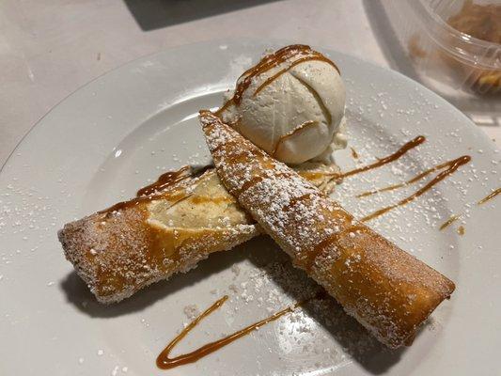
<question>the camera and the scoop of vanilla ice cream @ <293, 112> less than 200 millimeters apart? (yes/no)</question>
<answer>no</answer>
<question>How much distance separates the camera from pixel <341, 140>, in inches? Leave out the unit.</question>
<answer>14.7</answer>
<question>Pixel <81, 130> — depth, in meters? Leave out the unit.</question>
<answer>0.366</answer>
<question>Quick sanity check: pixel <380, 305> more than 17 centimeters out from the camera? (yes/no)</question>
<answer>yes</answer>
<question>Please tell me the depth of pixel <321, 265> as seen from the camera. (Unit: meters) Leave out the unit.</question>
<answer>0.318</answer>
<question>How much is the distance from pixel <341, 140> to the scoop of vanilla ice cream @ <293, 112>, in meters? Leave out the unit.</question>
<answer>0.038</answer>
